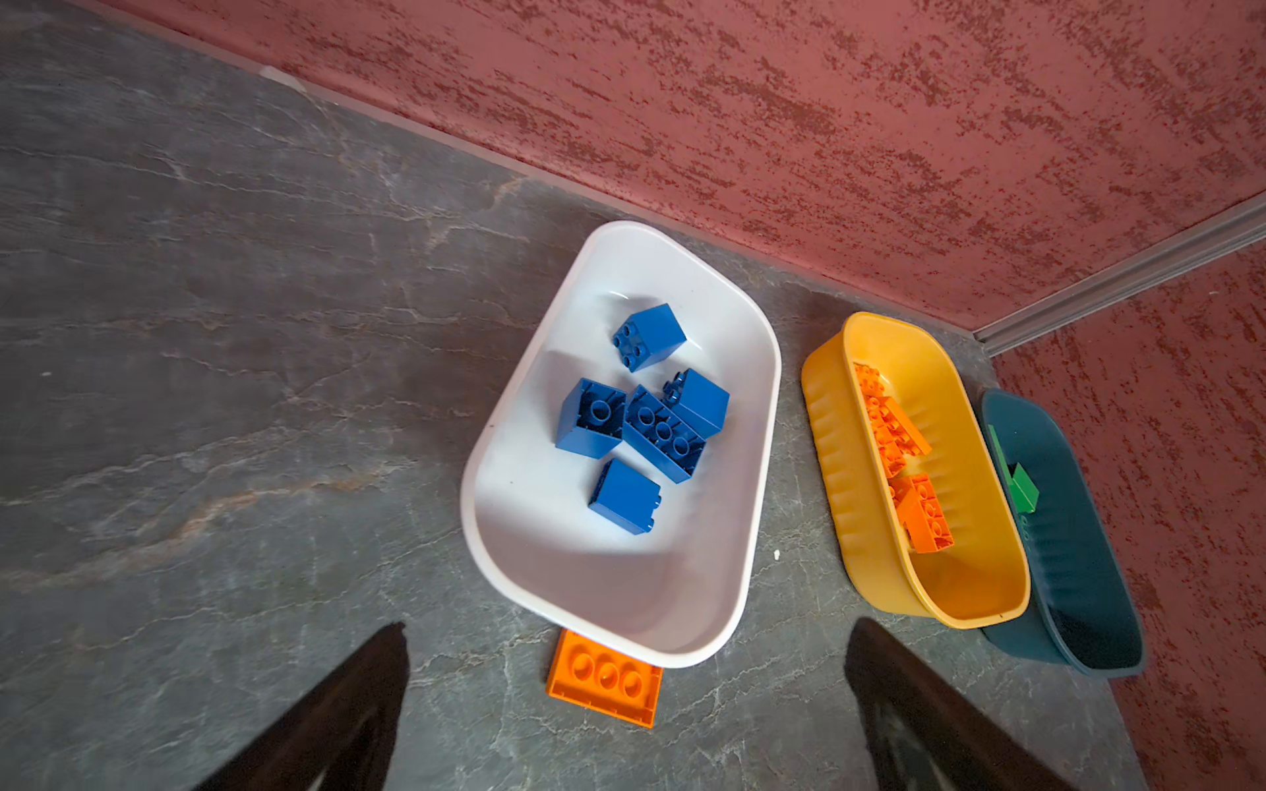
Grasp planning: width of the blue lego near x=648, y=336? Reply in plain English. My estimate is 0.049 metres.
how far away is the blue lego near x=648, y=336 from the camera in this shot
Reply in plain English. The blue lego near x=648, y=336 sits about 0.324 metres away.
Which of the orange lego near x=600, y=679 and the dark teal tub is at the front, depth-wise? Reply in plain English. That's the orange lego.
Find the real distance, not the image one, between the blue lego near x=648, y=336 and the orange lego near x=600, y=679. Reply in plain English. About 0.205 metres.
